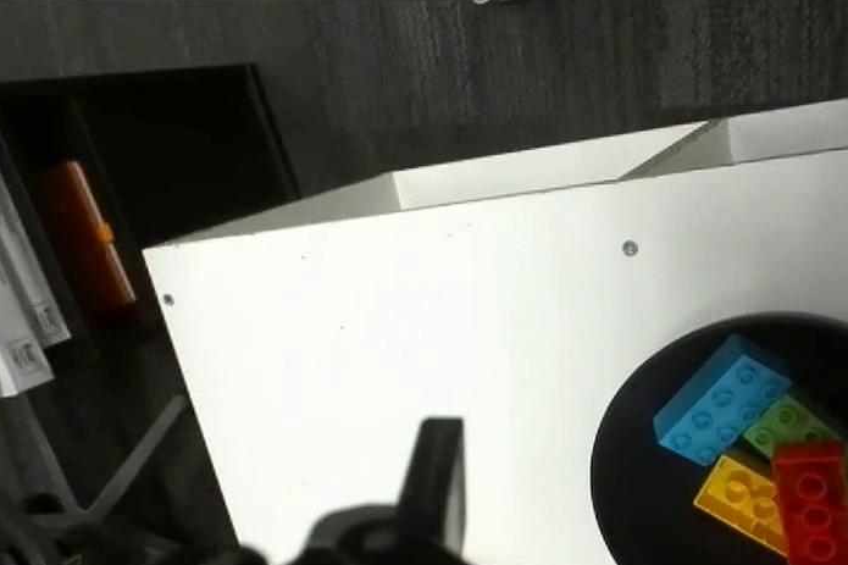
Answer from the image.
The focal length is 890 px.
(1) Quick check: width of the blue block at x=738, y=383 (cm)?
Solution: 3.4 cm.
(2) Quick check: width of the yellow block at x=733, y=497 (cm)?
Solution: 3.8 cm.
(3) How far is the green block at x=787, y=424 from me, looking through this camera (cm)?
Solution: 40.4 cm.
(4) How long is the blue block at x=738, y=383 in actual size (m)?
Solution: 0.061 m.
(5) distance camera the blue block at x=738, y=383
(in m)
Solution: 0.386 m.
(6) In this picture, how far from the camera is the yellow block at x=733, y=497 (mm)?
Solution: 424 mm.
